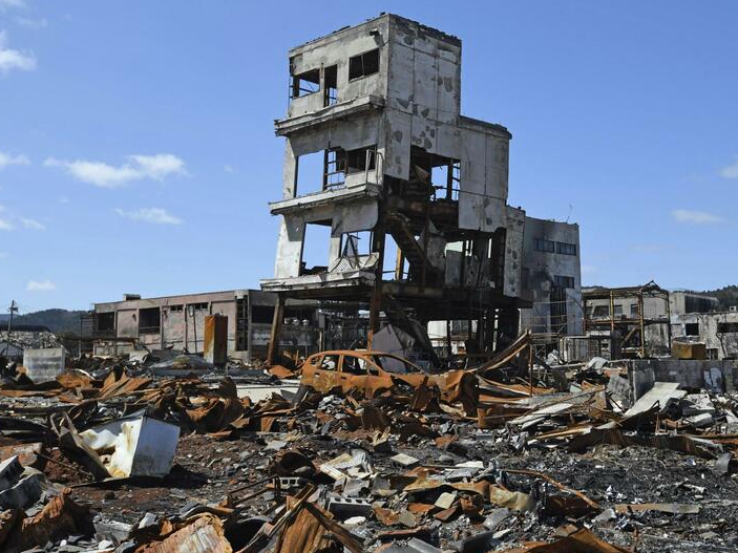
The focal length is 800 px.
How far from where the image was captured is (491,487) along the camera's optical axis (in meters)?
7.13

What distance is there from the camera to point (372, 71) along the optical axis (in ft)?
93.5

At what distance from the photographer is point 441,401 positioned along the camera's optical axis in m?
14.2

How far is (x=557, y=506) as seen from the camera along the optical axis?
6.47m

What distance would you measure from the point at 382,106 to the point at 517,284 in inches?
398

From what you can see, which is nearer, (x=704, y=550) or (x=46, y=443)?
(x=704, y=550)

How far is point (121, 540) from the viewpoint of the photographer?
5700 millimetres

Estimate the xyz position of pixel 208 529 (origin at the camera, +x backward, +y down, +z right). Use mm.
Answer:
(-5182, 1630, -1032)

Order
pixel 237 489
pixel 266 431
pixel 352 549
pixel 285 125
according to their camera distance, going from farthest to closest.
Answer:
pixel 285 125
pixel 266 431
pixel 237 489
pixel 352 549

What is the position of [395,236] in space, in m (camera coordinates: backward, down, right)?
(-29.05, -1.46, 0.97)

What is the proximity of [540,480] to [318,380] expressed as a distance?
31.1 ft

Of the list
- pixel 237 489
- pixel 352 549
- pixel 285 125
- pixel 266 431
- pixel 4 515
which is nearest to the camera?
pixel 352 549

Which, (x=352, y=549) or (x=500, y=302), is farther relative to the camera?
(x=500, y=302)

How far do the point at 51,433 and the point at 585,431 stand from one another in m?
6.71

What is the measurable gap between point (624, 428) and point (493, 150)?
2021cm

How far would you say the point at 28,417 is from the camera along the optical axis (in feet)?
40.6

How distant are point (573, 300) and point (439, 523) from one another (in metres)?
41.9

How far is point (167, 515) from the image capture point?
689 centimetres

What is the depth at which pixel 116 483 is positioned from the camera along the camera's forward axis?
8.26m

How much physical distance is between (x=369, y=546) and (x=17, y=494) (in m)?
3.19

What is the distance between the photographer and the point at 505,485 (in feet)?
24.1

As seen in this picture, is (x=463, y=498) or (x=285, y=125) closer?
(x=463, y=498)

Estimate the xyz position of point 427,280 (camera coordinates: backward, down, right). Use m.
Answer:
(-29.78, 0.16, 2.21)
